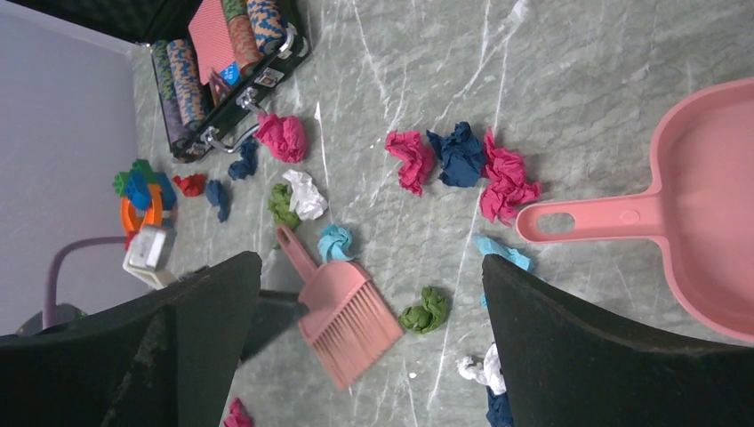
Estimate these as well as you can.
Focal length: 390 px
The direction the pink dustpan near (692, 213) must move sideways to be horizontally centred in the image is left.
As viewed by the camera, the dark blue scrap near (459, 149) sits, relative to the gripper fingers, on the right.
